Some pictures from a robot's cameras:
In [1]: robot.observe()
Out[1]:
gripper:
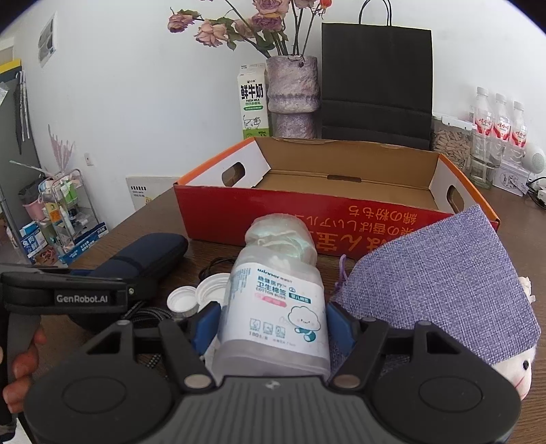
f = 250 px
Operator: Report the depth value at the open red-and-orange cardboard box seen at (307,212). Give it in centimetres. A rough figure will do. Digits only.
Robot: 22
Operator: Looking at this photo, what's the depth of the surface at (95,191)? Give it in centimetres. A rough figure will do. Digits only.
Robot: 129
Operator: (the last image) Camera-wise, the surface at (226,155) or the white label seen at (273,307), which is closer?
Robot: white label seen at (273,307)
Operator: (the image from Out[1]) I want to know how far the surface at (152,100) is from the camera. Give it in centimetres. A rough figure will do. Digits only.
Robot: 79
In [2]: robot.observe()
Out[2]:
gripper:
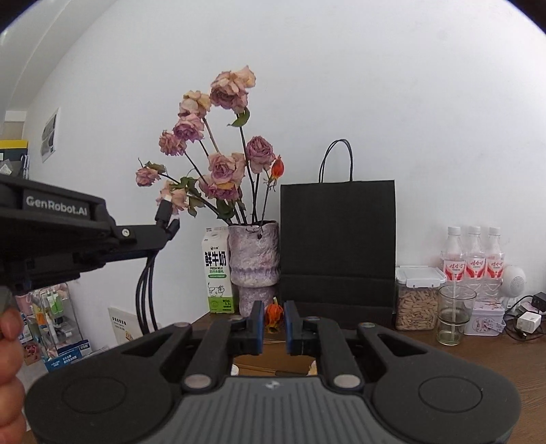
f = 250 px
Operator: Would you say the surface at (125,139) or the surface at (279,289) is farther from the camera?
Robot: surface at (125,139)
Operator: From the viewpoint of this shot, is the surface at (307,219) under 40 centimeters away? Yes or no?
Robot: no
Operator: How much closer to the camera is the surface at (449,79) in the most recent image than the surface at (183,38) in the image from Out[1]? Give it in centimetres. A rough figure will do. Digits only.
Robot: 17
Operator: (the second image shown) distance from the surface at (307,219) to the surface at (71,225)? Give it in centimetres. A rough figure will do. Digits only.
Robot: 49
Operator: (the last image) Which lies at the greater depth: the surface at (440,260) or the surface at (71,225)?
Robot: surface at (440,260)
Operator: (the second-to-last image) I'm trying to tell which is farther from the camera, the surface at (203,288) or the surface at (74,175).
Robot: surface at (74,175)
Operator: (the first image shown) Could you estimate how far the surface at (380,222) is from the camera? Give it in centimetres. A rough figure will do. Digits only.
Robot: 20
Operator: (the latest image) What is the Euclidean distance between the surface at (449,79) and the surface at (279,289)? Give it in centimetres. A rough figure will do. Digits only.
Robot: 73
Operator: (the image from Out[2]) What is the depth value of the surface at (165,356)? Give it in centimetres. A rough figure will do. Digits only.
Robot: 6
